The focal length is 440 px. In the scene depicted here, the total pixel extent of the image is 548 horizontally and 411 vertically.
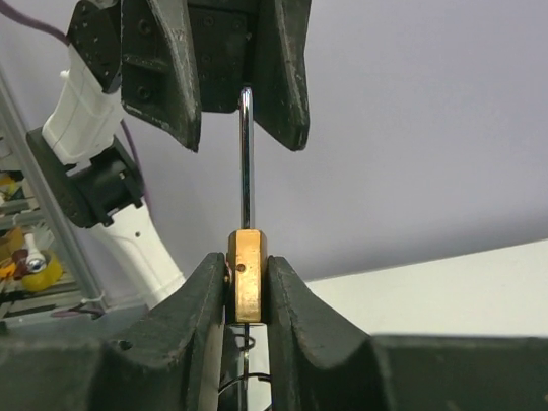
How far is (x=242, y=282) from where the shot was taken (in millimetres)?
123

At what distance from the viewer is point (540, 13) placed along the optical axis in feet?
2.297

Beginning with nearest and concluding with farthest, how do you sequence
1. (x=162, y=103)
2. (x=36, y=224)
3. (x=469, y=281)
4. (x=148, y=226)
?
(x=162, y=103), (x=148, y=226), (x=469, y=281), (x=36, y=224)

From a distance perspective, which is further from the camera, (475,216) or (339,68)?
(475,216)

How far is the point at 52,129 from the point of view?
470 mm

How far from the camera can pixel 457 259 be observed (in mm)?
858

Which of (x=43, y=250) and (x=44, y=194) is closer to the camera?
(x=44, y=194)

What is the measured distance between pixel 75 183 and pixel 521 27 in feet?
2.298

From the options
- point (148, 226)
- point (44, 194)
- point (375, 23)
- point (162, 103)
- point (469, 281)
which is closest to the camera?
point (162, 103)

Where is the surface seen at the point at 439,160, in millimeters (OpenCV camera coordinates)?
(300, -81, 812)

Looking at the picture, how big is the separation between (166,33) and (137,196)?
0.402 m

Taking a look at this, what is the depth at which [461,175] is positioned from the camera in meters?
0.831

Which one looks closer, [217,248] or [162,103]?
[162,103]

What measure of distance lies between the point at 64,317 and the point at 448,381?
96.8 cm

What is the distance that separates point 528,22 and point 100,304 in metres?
0.900

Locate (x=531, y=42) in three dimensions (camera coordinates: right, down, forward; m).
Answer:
(0.412, -0.262, 0.721)

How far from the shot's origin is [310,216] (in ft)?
2.768

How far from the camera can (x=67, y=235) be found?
78.9 centimetres

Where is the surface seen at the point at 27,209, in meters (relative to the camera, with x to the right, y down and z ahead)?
(-0.737, 0.012, 1.280)

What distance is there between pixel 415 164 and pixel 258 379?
0.462 meters

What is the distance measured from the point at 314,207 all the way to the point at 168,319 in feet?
2.475

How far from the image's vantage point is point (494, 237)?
0.908m

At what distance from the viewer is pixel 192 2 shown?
0.212 metres
